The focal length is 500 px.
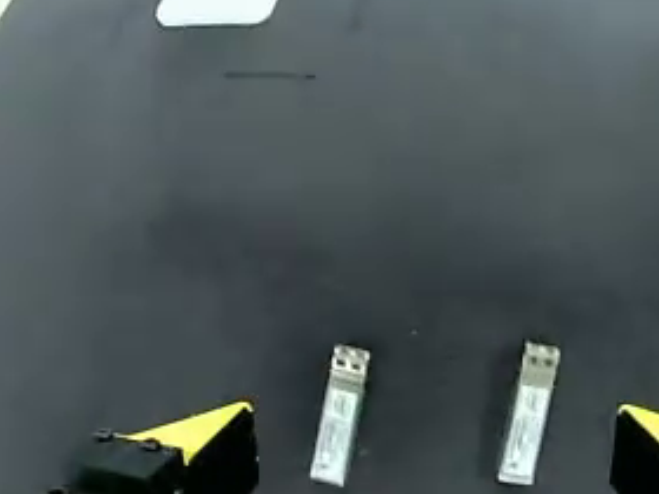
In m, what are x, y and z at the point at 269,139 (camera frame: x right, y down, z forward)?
(-0.031, -0.052, 0.240)

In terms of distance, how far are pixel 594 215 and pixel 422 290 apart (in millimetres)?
84

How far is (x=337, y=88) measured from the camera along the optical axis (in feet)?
0.788

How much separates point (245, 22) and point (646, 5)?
9.21 inches

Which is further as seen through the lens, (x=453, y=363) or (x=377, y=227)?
(x=377, y=227)

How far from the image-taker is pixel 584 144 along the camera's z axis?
20.4 centimetres

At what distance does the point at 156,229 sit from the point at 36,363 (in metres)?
0.107

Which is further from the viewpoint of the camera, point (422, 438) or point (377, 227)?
point (377, 227)

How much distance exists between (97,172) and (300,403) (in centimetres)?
17.0

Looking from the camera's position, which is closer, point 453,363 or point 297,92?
point 453,363

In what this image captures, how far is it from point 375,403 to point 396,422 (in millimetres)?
12

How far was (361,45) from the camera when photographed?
0.803 ft

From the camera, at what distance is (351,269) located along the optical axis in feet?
0.699

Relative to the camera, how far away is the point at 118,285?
237mm

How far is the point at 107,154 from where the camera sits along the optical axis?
0.859 ft

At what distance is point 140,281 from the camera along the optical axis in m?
0.235

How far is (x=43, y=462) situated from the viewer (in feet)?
0.724

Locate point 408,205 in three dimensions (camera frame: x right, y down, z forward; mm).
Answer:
(34, -18, 215)

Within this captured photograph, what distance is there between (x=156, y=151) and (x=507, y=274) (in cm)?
18.8

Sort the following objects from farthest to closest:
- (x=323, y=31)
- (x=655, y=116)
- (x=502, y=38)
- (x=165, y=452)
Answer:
(x=323, y=31), (x=502, y=38), (x=655, y=116), (x=165, y=452)

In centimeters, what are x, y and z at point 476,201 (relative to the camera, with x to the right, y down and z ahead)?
(6.4, -2.0, 20.9)

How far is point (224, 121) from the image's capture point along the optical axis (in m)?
0.249

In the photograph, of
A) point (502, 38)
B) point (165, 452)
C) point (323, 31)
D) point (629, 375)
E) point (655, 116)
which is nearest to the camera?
point (165, 452)
